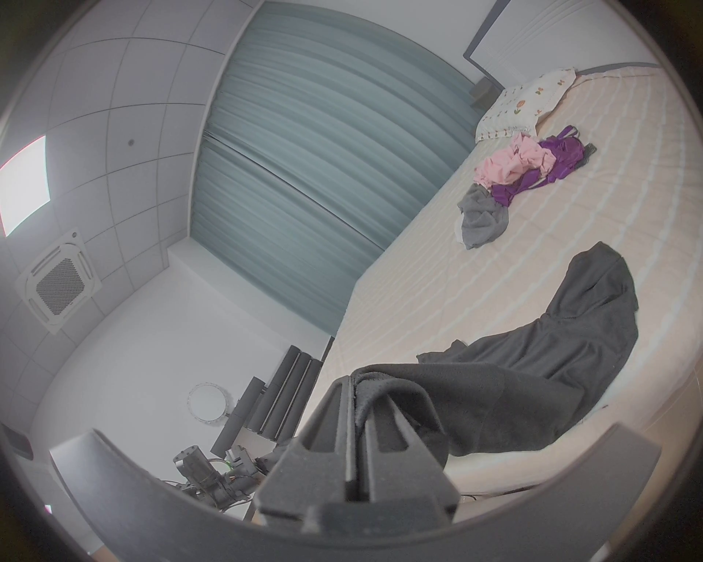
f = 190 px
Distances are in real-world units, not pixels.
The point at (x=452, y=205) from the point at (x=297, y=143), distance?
1.48 m.
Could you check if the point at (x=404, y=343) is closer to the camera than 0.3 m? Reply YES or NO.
NO.
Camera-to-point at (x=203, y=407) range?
1.63 m.
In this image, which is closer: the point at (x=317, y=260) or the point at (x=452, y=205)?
The point at (x=452, y=205).
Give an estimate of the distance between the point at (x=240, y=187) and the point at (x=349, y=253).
1.47 m.
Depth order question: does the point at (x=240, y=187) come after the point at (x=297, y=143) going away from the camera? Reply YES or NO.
YES.
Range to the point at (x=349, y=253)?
2.00 m.
